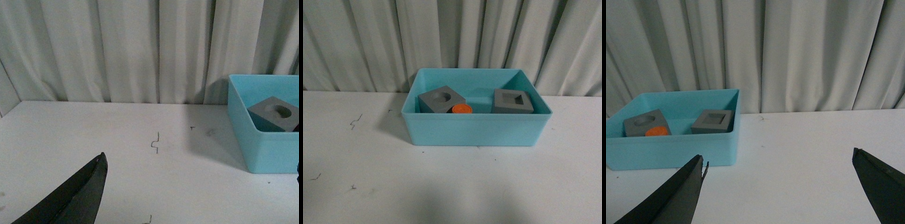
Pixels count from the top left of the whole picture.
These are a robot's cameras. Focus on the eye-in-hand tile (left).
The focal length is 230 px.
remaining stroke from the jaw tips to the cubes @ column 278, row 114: 31.7 cm
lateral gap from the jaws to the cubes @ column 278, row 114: 19.4 cm to the right
